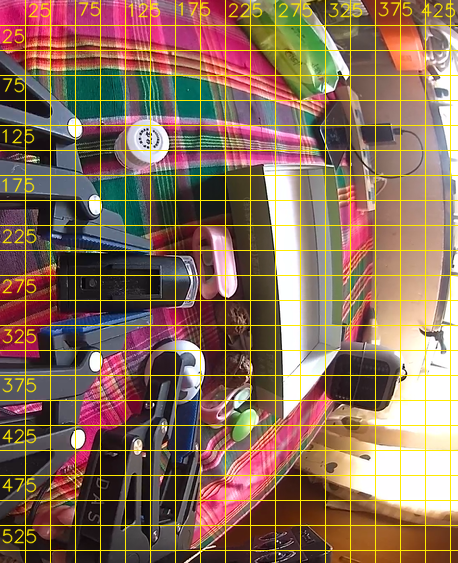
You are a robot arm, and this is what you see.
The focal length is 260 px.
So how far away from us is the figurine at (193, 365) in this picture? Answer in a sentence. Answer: The depth is 16.0 centimeters.
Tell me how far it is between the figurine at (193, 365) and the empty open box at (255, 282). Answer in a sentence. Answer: They're about 7.9 centimeters apart.
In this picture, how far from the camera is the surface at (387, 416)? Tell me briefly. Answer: Looks like 50.4 centimeters.
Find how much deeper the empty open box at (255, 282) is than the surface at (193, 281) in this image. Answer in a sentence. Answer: My estimate is 7.4 centimeters.
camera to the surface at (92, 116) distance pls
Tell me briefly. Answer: Somewhere near 10.8 centimeters.
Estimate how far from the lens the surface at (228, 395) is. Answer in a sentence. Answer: The camera is 19.6 centimeters from the surface at (228, 395).
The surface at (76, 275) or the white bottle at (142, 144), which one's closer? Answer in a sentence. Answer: The surface at (76, 275) is closer to the camera.
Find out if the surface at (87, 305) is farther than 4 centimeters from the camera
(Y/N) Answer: Y
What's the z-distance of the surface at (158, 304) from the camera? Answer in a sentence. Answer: I'd estimate 11.3 centimeters.
